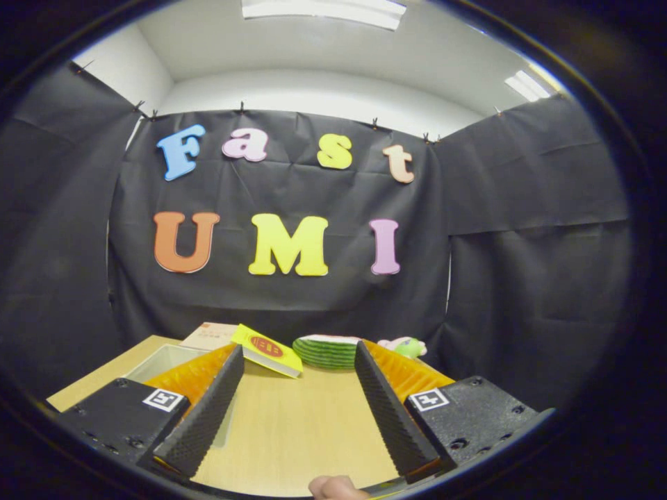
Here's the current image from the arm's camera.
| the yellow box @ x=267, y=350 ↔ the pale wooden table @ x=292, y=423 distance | 305 millimetres |
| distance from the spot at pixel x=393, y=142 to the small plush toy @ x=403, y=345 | 1233 millimetres |
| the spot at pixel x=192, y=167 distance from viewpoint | 871 millimetres |
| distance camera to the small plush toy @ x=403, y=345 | 733 millimetres |
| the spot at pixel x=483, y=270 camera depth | 1016 millimetres |
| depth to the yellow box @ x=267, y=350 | 639 millimetres |
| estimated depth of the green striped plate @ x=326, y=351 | 689 millimetres |
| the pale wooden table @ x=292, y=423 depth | 380 millimetres |
